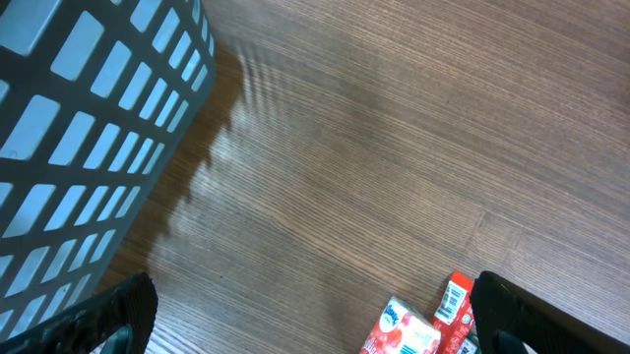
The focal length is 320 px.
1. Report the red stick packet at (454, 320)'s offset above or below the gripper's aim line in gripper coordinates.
It's 14.9 cm down.
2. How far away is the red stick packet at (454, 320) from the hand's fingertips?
Close to 22.0 cm.
